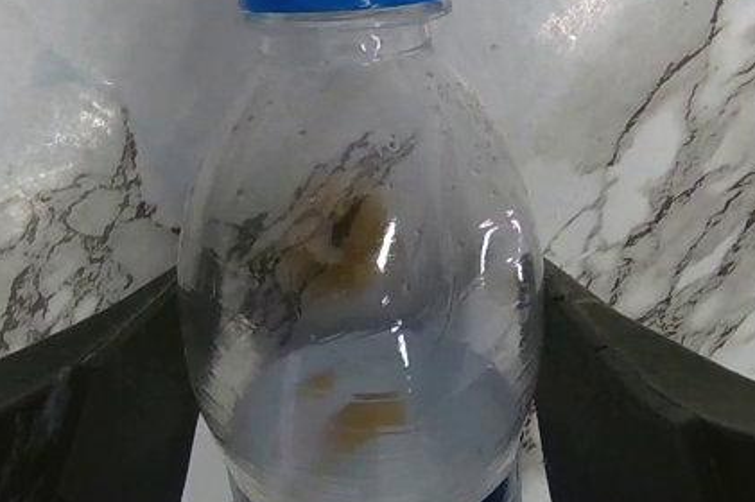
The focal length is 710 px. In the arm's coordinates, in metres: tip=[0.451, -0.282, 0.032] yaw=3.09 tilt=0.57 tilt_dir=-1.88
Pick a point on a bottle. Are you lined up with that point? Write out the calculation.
Bottle: at (361, 257)
Spot straight below the gripper: (369, 272)
Gap right in the picture ≈ -0.005 m
Gap up in the picture ≈ 0.020 m
Picture right, in the arm's axes = (cos(yaw), sin(yaw)) = (cos(3.09), sin(3.09)) = (-0.999, 0.052)
Picture up, in the arm's axes = (-sin(yaw), cos(yaw)) = (-0.052, -0.999)
Move = gap right · picture right + gap up · picture up = -0.005 · (-0.999, 0.052) + 0.020 · (-0.052, -0.999) = (0.004, -0.020) m
Goal = tip + move = (0.451, -0.282) + (0.004, -0.020) = (0.455, -0.302) m
Length of the move = √(0.004² + (-0.020)²) = 0.02040 m
Lined up (within 0.02 m)? 0.02040 ≥ 0.02, so no
